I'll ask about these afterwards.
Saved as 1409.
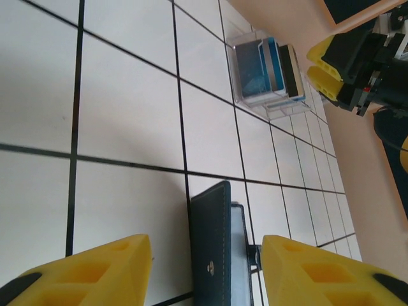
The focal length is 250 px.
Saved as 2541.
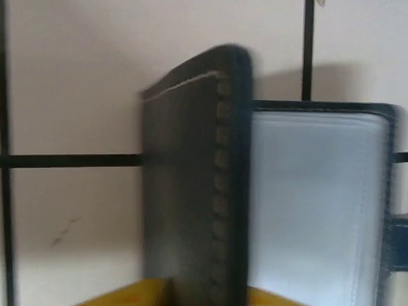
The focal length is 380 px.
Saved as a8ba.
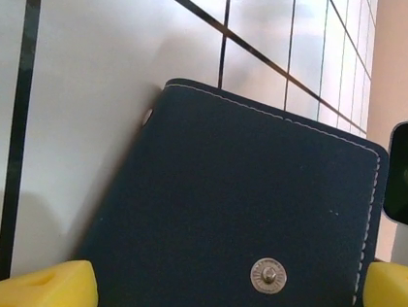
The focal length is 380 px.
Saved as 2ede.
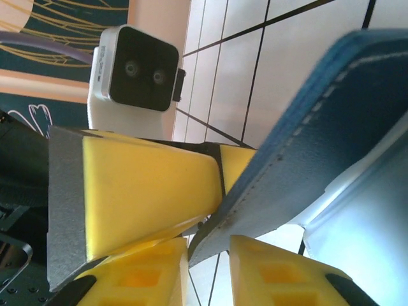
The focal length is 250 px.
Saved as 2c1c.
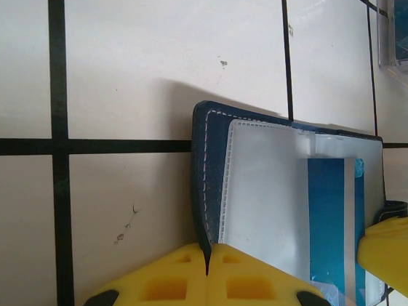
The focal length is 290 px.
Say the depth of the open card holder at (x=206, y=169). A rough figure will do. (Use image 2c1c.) 9 centimeters
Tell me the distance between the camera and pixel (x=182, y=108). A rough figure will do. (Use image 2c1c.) 10 centimeters
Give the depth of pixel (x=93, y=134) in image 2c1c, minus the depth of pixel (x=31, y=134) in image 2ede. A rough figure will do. -10 centimeters
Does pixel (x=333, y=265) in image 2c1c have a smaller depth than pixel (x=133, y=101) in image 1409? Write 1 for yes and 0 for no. 1
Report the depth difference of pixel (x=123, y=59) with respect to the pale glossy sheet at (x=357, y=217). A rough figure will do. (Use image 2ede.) 2 centimeters
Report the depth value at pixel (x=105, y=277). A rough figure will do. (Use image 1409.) 6 centimeters
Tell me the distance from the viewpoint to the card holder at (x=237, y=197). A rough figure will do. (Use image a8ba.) 11 centimeters
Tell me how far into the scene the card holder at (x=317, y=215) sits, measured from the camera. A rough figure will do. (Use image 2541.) 12 centimeters
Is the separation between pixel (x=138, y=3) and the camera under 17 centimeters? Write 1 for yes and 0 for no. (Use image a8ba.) 1
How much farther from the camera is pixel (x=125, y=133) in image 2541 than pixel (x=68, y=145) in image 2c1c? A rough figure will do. 5 centimeters
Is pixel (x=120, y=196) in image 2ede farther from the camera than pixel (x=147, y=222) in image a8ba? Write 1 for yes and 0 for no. 0
